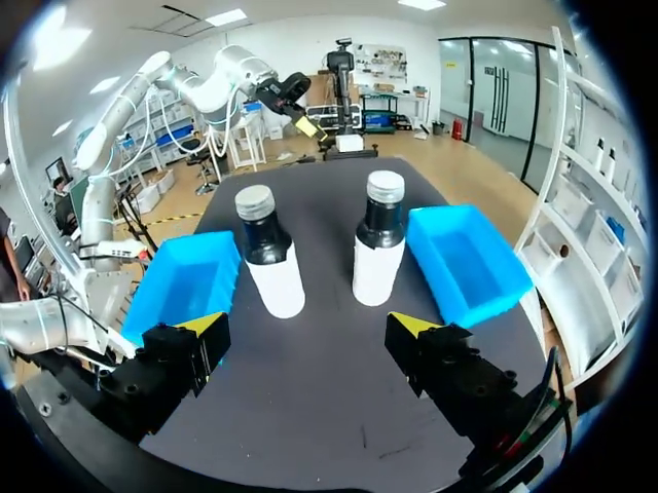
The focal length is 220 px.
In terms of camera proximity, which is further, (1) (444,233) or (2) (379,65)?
(2) (379,65)

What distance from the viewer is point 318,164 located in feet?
2.39

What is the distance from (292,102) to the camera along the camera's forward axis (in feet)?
1.33

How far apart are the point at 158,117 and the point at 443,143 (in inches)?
210.25

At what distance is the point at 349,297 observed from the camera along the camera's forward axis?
1.106ft

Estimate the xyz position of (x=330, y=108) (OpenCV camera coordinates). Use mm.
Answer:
(221, -2156, 3075)

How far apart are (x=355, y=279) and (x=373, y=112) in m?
4.02

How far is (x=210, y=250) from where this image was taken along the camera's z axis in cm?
38.4

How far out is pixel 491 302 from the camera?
21.5 centimetres

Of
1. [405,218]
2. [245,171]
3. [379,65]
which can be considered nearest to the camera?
[405,218]

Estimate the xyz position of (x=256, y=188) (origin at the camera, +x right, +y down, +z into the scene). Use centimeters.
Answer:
(-6.2, -5.4, 21.5)

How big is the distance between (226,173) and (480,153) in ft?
13.46

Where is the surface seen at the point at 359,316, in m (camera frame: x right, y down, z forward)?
(0.064, 0.115, 0.310)

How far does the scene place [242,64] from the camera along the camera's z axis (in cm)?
36.8

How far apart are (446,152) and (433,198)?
120.08 inches

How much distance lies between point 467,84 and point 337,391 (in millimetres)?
4734

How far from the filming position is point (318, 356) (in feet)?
0.88

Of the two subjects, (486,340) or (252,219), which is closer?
(252,219)

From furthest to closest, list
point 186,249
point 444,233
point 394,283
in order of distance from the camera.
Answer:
point 444,233, point 186,249, point 394,283

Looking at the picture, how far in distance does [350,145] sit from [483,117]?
107.59 inches

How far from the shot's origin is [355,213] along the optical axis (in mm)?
502

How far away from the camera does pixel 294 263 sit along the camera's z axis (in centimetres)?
26.3

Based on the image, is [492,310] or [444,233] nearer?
[492,310]
